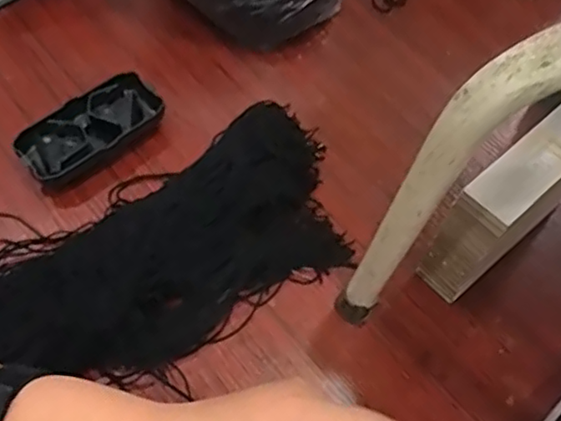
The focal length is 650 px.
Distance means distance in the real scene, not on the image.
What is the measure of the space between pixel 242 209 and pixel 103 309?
114 mm

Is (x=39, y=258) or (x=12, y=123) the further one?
(x=12, y=123)

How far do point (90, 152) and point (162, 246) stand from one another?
100mm

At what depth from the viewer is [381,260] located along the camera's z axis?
35.8 cm

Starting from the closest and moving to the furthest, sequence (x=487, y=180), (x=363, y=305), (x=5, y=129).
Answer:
1. (x=487, y=180)
2. (x=363, y=305)
3. (x=5, y=129)

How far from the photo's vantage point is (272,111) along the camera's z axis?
493 mm

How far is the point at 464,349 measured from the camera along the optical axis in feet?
1.432

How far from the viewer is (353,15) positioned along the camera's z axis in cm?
58.8

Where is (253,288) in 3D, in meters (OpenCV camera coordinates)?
(-0.018, 0.053, 0.442)

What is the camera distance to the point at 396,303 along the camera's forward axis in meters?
0.447

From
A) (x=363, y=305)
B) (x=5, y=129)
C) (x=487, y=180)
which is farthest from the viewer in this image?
(x=5, y=129)

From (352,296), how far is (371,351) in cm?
4.2

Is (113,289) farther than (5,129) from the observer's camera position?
No

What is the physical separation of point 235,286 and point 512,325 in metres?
0.187

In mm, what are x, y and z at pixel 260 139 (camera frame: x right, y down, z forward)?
(-14, -50, 464)

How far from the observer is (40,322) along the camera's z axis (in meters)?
0.397

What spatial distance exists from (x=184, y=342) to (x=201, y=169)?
0.395 feet

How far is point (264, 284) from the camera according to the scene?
44.5 centimetres

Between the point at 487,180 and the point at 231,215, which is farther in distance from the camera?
the point at 231,215

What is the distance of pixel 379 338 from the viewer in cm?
43.5

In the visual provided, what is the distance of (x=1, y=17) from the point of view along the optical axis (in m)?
0.572

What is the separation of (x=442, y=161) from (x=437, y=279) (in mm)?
192

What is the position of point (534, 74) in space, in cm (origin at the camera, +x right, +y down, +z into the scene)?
(8.6, -4.6, 22.4)
